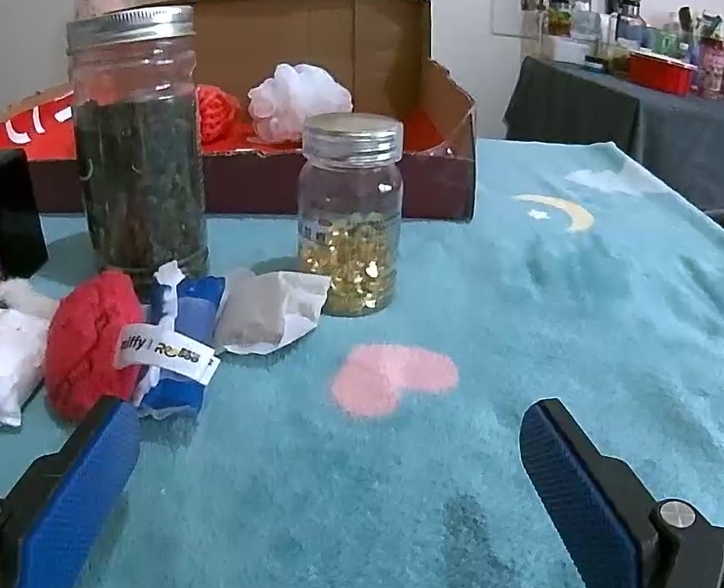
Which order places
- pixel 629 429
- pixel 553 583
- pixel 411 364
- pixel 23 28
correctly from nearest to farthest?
pixel 553 583, pixel 629 429, pixel 411 364, pixel 23 28

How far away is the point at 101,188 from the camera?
19.3cm

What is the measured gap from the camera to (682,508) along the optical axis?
69 mm

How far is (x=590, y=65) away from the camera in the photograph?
1.096m

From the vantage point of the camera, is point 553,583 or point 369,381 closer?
point 553,583

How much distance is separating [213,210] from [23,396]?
7.26 inches

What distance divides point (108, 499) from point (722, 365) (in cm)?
22.7

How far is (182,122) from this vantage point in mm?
199

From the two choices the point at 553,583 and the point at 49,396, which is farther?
the point at 49,396

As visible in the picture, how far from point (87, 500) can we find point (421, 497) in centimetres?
8.9

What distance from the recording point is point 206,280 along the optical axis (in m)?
0.211

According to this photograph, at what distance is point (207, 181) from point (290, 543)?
8.91 inches

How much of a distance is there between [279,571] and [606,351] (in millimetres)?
153

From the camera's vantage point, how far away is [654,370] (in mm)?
185

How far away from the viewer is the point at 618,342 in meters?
0.203

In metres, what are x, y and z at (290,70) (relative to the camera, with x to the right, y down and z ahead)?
(-0.061, -0.193, 0.418)

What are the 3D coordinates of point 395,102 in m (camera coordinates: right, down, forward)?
(0.036, -0.198, 0.514)

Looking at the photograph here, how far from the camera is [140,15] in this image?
163 mm

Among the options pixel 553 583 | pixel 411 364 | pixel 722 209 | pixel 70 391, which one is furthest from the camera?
pixel 722 209

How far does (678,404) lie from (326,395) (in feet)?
0.432

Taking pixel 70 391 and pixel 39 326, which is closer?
pixel 70 391

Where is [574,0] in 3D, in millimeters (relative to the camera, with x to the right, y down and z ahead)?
(605, -795, 1180)

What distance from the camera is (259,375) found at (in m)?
0.182
